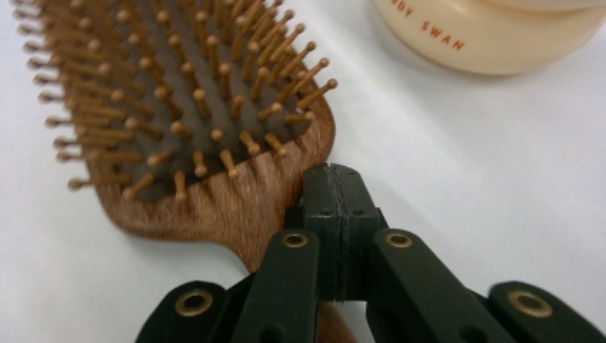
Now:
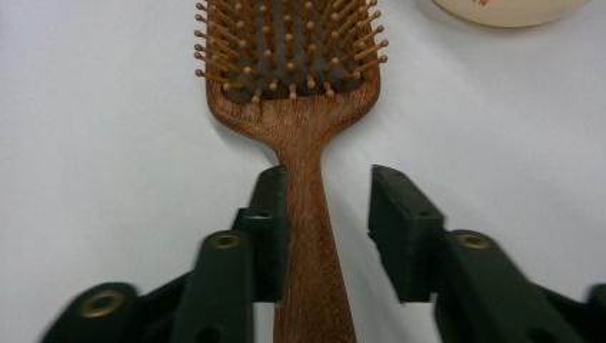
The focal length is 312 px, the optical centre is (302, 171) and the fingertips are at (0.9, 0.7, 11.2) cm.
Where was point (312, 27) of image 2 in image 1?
[227, 71]
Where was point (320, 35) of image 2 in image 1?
[239, 74]
